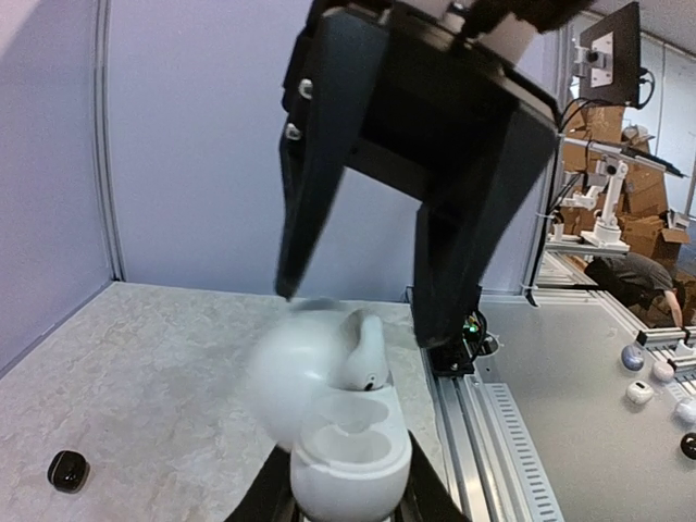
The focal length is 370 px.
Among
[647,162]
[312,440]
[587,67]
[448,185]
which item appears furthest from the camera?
[587,67]

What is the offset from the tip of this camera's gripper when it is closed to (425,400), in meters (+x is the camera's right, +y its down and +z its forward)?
(0.115, 0.154, 0.402)

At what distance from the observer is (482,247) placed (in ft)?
0.32

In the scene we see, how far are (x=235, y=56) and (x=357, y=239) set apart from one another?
18.47 inches

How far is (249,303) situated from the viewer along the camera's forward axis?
738mm

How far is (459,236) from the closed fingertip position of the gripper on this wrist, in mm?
67

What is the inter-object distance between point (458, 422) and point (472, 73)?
463mm

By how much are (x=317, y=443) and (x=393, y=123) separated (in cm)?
11.2

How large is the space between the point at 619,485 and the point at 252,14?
996 millimetres

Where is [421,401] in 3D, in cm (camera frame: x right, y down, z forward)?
(10.8, 20.7, 49.1)

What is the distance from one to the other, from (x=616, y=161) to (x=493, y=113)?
0.90m

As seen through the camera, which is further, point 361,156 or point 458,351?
point 458,351

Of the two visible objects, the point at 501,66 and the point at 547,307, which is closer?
the point at 501,66

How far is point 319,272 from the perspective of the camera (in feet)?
2.67

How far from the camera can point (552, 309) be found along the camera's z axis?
752 mm

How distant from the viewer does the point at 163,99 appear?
699mm

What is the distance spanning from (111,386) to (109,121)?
2.013 ft

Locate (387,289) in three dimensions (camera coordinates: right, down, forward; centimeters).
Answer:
(9.6, 7.6, 82.8)

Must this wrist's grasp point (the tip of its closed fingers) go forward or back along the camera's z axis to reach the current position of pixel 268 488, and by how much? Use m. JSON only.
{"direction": "back", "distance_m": 0.029}

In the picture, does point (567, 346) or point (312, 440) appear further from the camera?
point (567, 346)

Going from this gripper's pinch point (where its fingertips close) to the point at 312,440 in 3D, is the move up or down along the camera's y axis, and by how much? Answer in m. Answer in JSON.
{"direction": "up", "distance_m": 0.017}

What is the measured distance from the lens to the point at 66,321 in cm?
60.3

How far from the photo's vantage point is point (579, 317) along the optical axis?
71.8cm

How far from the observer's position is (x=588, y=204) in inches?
44.27

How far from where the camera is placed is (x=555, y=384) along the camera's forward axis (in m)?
0.52

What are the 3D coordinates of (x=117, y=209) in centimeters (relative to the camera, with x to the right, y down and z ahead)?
(-56.2, -11.5, 79.4)

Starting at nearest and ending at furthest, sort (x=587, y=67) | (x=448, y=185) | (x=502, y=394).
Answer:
(x=448, y=185), (x=502, y=394), (x=587, y=67)
